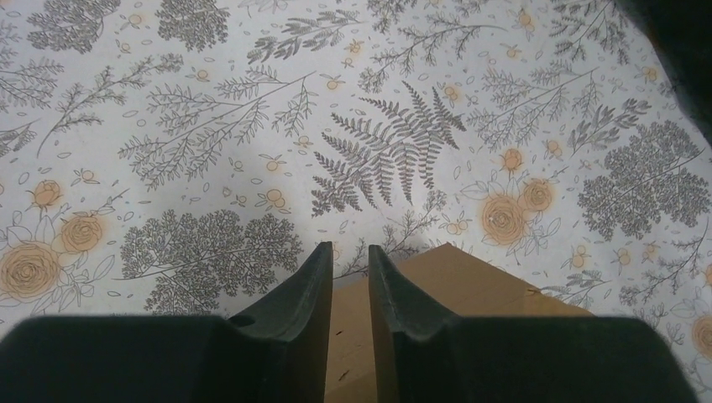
I'd like to know which is nearer the camera: point [323, 198] or point [654, 204]. -> Point [323, 198].
I'd like to know which is nearer the camera: point [170, 177] or point [536, 23]. -> Point [170, 177].
I'd like to know which is nearer the camera: point [205, 196] or point [505, 339]. -> Point [505, 339].
Work out how far point [657, 120] is from the camera's viewpoint. (in millimeters) -> About 357 millimetres.
Measure the straight-line distance from point [657, 120] to point [505, 339]. (in millimeters) -> About 443 millimetres.
Estimate the true distance between point [205, 196] and point [654, 204]. (in millimeters) -> About 406 millimetres.
Measure the straight-line distance from point [170, 177] to point [536, 23]. (in millimeters) -> About 370 millimetres.
